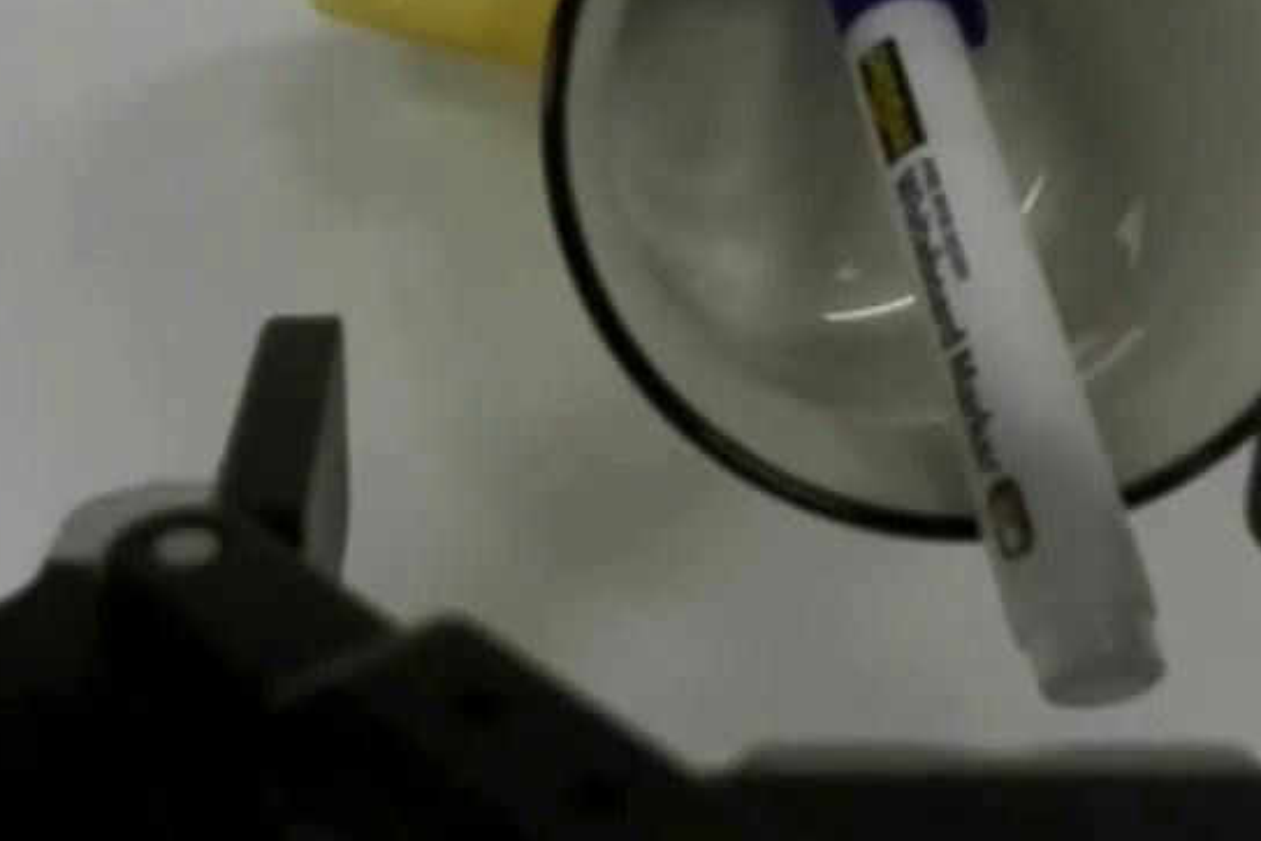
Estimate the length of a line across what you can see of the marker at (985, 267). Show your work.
Actual size ~ 1.4 cm
Edge pixels: (921, 286), (1037, 253)
Size in pixels = sqrt((1037 - 921)**2 + (286 - 253)**2) = 121 px
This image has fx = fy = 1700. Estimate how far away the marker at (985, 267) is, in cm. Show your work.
Distance = focal length * actual size / size in pixels = 1700 * 1.4 / 121 = 19.7 cm
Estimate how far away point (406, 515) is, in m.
0.277
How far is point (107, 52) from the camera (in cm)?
27.0
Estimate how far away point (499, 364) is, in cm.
27.5
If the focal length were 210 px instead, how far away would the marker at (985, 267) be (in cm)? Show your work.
Distance = focal length * actual size / size in pixels = 210 * 1.4 / 121 = 2.4 cm
